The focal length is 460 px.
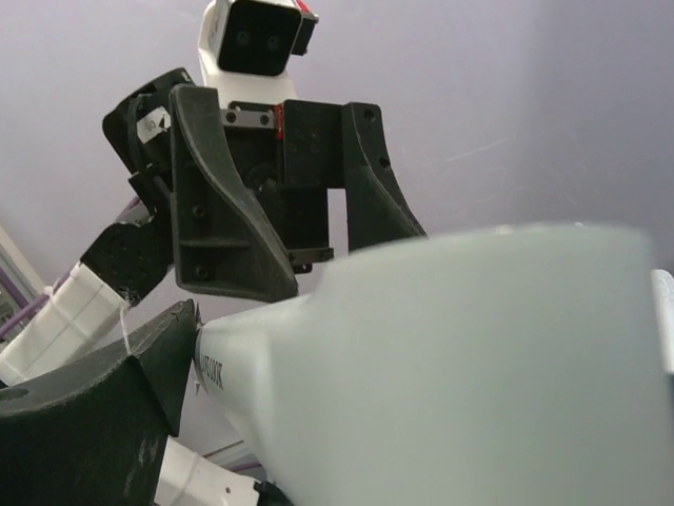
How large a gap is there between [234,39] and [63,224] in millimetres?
565

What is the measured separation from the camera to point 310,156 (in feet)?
0.860

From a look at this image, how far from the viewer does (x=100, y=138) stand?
0.630m

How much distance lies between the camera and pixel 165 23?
595 millimetres

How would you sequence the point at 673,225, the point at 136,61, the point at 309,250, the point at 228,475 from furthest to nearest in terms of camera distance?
the point at 673,225
the point at 136,61
the point at 228,475
the point at 309,250

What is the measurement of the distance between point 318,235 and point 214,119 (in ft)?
0.309

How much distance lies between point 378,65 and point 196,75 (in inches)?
10.06

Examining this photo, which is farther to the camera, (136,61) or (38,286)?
(38,286)

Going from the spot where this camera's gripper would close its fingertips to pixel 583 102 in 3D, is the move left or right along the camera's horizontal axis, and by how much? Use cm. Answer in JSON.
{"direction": "right", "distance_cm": 38.4}

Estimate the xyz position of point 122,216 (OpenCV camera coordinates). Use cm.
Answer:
(-16.8, -2.9, 34.3)

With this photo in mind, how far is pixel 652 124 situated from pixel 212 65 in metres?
0.735

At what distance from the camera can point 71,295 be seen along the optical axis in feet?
1.188

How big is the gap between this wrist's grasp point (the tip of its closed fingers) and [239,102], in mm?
135

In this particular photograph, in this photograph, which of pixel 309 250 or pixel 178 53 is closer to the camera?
pixel 309 250

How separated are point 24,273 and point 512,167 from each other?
769 millimetres

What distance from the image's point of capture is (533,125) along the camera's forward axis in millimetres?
708

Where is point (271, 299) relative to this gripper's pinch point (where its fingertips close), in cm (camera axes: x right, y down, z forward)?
(-0.5, 0.0, 3.4)

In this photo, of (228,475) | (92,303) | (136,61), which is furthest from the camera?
(136,61)

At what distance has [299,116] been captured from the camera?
0.257 meters

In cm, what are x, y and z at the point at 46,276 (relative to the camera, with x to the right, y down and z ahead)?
(-46.3, 3.7, 68.6)

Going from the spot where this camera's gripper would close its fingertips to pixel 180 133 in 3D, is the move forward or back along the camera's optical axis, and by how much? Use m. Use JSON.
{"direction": "forward", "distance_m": 0.063}

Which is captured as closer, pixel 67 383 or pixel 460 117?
pixel 67 383

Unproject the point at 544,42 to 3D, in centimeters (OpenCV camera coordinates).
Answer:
(29.1, -29.7, 67.0)

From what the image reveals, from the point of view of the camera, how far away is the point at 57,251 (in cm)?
67.6

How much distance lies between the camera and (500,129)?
70.3 centimetres

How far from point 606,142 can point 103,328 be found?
744 mm

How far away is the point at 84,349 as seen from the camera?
0.384 metres
